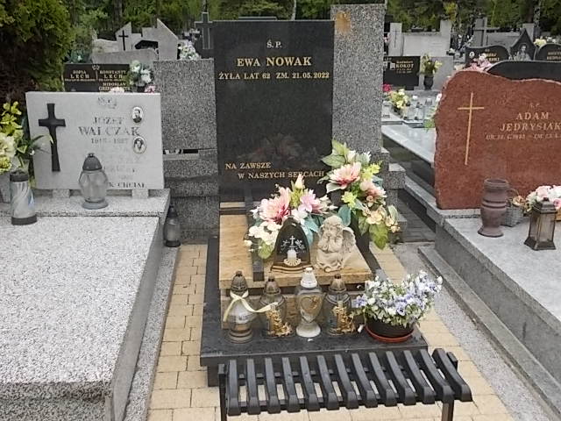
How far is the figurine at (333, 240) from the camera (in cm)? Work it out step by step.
Endpoints: (335, 214), (335, 271)
Real size: about 24.8 cm
Apparent size = 271 - 214 = 57 px
Focal length: about 620 px
Depth = focal length * real size / apparent size = 620 * 24.8 / 57 = 269.8 cm
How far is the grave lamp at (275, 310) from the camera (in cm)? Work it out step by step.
Endpoints: (268, 277), (281, 337)
Real size: about 24.6 cm
Apparent size = sqrt((281 - 268)^2 + (337 - 277)^2) = 61 px
Depth = focal length * real size / apparent size = 620 * 24.6 / 61 = 250.0 cm
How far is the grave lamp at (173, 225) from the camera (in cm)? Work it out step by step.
Endpoints: (172, 204), (172, 247)
Real size: about 28.3 cm
Apparent size = 247 - 204 = 43 px
Depth = focal length * real size / apparent size = 620 * 28.3 / 43 = 408.0 cm
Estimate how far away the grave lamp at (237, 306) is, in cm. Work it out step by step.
Endpoints: (242, 272), (231, 340)
Real size: about 28.6 cm
Apparent size = sqrt((242 - 231)^2 + (340 - 272)^2) = 69 px
Depth = focal length * real size / apparent size = 620 * 28.6 / 69 = 257.0 cm
